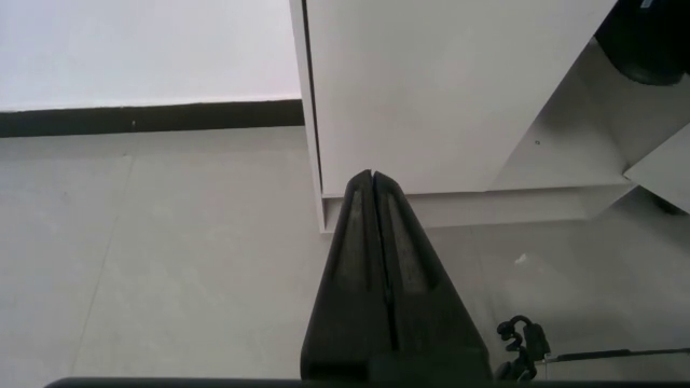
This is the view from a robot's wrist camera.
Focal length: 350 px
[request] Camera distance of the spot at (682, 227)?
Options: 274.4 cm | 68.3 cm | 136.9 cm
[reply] 68.3 cm
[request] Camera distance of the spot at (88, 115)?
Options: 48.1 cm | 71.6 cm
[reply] 71.6 cm
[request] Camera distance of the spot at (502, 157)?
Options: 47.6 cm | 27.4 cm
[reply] 47.6 cm
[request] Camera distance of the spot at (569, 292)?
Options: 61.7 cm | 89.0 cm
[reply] 61.7 cm
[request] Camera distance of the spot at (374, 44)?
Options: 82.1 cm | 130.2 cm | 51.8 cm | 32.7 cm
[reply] 32.7 cm
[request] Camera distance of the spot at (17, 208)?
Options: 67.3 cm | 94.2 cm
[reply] 67.3 cm
